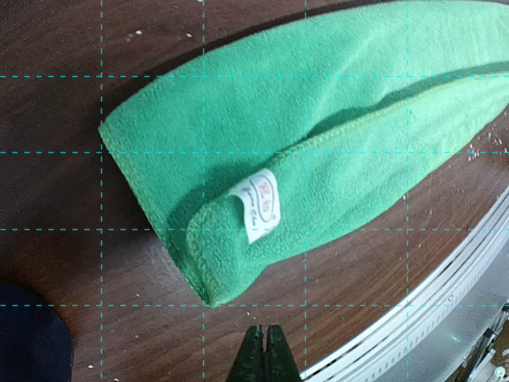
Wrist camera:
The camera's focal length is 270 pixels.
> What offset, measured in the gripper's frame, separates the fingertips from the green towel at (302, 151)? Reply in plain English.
Expressed in the hand's own frame, the displacement to the green towel at (302, 151) is 0.7 in to the right, 2.1 in up and 2.6 in forward.
